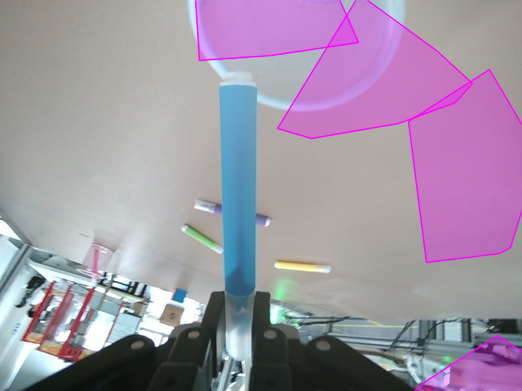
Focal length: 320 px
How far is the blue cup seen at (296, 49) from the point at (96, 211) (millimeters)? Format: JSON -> {"answer_mm": 719}
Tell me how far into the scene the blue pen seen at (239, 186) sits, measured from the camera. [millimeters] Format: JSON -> {"answer_mm": 129}
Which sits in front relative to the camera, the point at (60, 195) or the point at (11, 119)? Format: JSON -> {"answer": "point at (11, 119)"}
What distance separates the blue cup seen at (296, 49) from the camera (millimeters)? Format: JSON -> {"answer_mm": 185}
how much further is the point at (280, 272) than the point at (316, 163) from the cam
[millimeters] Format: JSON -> {"answer_mm": 451}
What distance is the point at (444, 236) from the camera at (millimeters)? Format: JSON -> {"answer_mm": 445}
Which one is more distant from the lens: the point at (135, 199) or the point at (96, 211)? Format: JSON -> {"answer": "point at (96, 211)"}
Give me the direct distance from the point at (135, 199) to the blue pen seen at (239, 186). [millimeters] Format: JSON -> {"answer_mm": 549}
